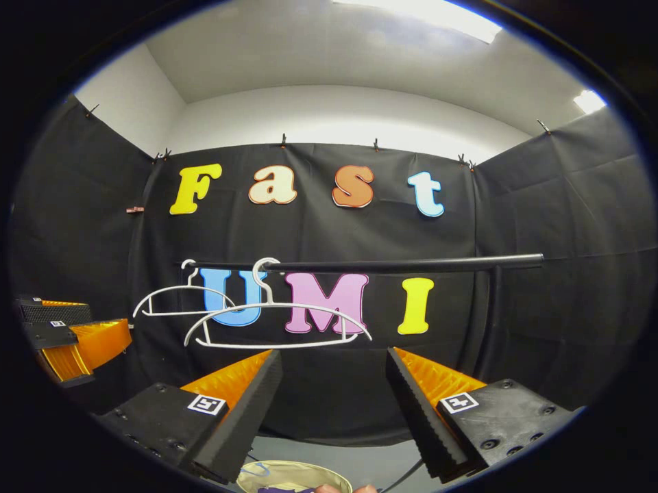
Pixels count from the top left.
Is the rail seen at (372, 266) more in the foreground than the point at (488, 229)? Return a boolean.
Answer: true
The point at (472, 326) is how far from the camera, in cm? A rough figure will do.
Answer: Approximately 88 cm.
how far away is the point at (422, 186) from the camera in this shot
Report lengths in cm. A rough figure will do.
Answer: About 103 cm.
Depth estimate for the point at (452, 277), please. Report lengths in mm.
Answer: Looks like 951 mm.
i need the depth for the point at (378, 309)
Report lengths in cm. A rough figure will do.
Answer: The camera is 90 cm from the point at (378, 309).
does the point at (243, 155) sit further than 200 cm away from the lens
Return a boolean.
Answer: false
